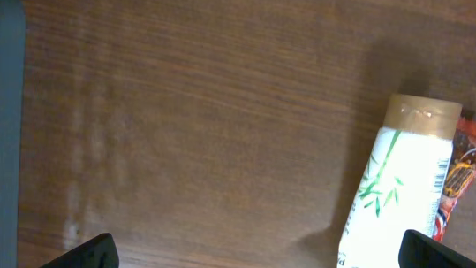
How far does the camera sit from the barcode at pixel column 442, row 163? 19.7 cm
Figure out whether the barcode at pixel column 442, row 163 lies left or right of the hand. right
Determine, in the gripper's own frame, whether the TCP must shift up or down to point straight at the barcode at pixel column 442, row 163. down
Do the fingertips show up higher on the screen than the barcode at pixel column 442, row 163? no
